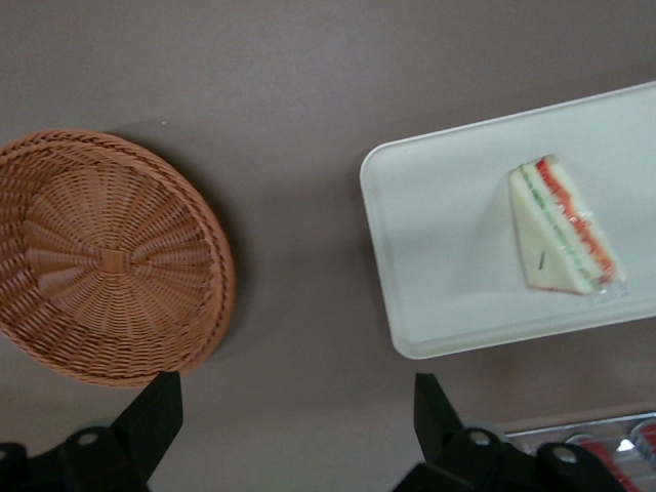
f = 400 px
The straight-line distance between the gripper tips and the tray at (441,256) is 33 centimeters.
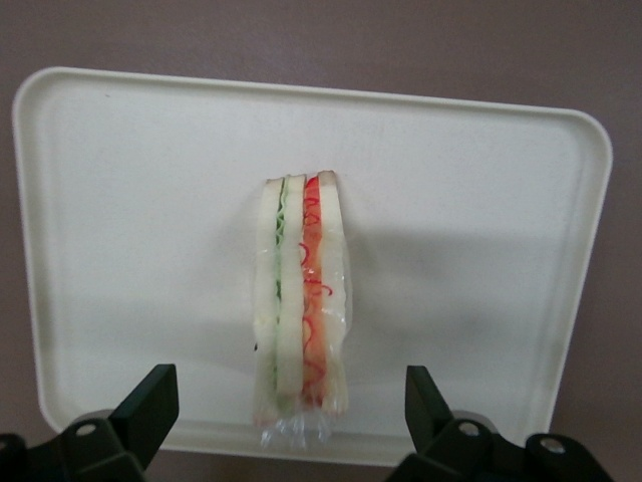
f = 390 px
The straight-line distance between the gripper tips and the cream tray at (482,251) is 17 centimeters.
